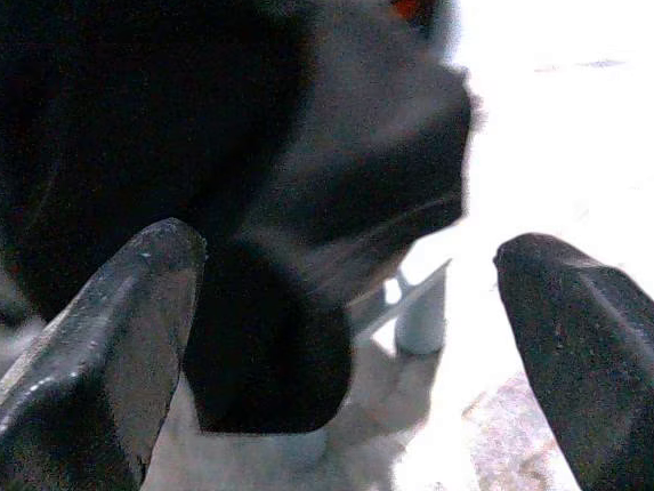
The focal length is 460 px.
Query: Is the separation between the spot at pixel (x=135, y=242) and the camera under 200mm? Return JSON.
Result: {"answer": true}
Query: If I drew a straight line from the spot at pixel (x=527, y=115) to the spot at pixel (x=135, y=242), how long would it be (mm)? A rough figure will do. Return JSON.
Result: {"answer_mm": 1028}
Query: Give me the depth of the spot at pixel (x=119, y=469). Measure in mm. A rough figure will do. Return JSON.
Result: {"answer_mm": 65}
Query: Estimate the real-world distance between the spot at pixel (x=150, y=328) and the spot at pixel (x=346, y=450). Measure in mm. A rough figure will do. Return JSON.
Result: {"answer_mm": 633}
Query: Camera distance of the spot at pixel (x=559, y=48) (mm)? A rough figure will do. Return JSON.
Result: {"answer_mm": 1069}
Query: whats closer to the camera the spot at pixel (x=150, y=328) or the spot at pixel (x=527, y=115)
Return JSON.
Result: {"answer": "spot at pixel (x=150, y=328)"}
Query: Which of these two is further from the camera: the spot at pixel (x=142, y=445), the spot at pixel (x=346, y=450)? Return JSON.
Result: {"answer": "spot at pixel (x=346, y=450)"}
